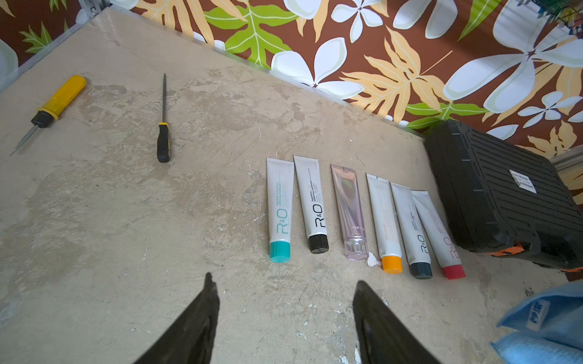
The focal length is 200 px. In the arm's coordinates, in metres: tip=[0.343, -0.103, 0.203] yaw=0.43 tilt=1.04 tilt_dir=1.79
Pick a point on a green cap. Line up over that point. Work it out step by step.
Green cap: pixel (280, 248)
Going straight down, the gripper lands at: (237, 303)
Offset right in the image ≈ 0.043 m
Offset up in the image ≈ 0.058 m
Image right, in the arm's axes = (cos(yaw), sin(yaw)) = (cos(0.43), sin(0.43)) = (0.909, 0.417)
Image up, in the arm's axes = (-sin(yaw), cos(yaw)) = (-0.417, 0.909)
Move = offset right * image right + offset up * image up = 0.043 * (0.909, 0.417) + 0.058 * (-0.417, 0.909) = (0.015, 0.071) m
Goal = tip + move = (0.343, -0.103) + (0.015, 0.071) = (0.358, -0.032) m
Length of the move = sqrt(0.015^2 + 0.071^2) = 0.073 m
Lined up to begin with (within 0.02 m)? 0.073 >= 0.02, so no
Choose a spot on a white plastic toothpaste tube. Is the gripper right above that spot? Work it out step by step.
White plastic toothpaste tube: pixel (444, 248)
Going straight down, the gripper lands at: (237, 303)
Offset right in the image ≈ 0.348 m
Offset up in the image ≈ 0.079 m
Image right, in the arm's axes = (cos(yaw), sin(yaw)) = (cos(0.43), sin(0.43)) = (0.909, 0.417)
Image up, in the arm's axes = (-sin(yaw), cos(yaw)) = (-0.417, 0.909)
Move = offset right * image right + offset up * image up = 0.348 * (0.909, 0.417) + 0.079 * (-0.417, 0.909) = (0.283, 0.217) m
Goal = tip + move = (0.343, -0.103) + (0.283, 0.217) = (0.626, 0.114) m
Length of the move = sqrt(0.283^2 + 0.217^2) = 0.357 m
Lined up (within 0.02 m)? 0.357 >= 0.02, so no
